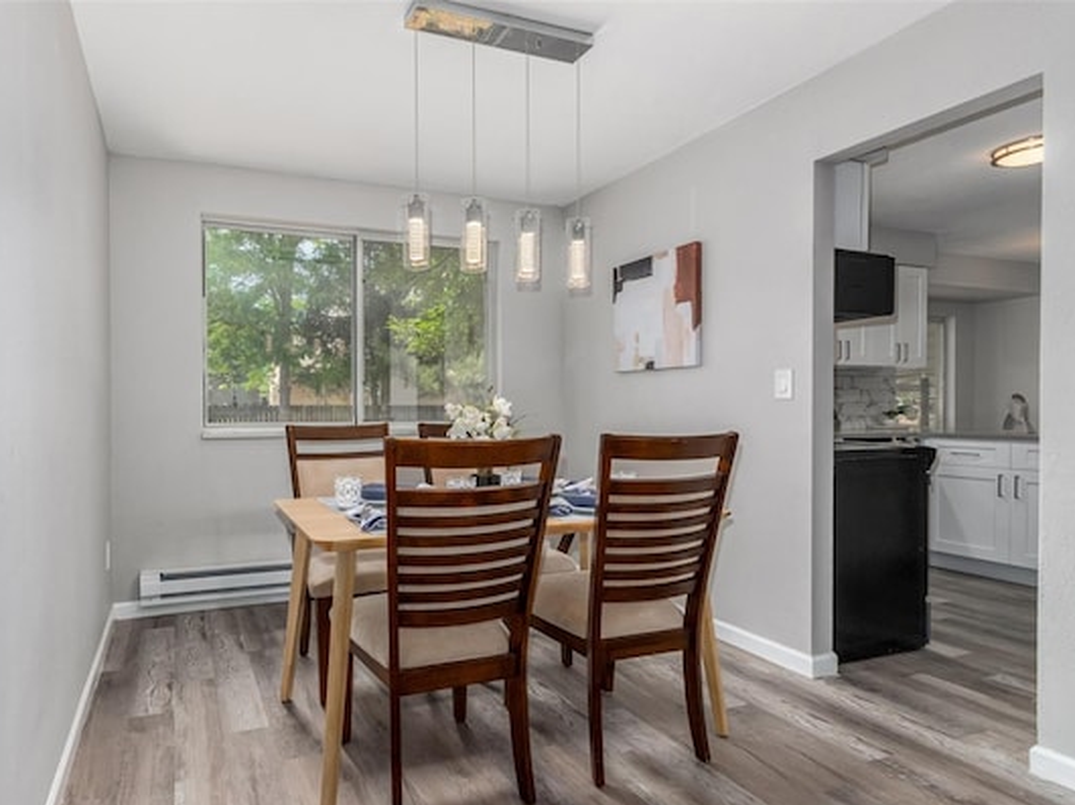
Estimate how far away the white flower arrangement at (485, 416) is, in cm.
236.1
